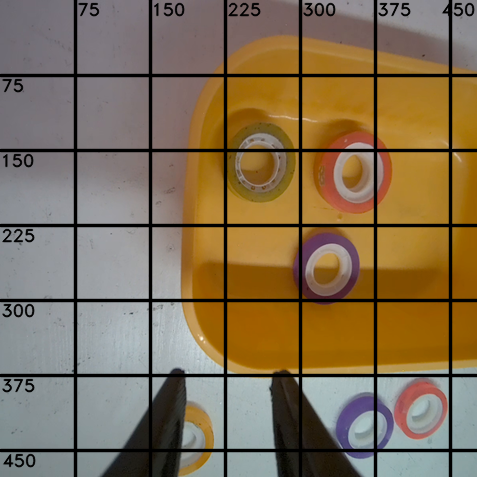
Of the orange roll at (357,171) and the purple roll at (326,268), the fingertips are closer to the purple roll.
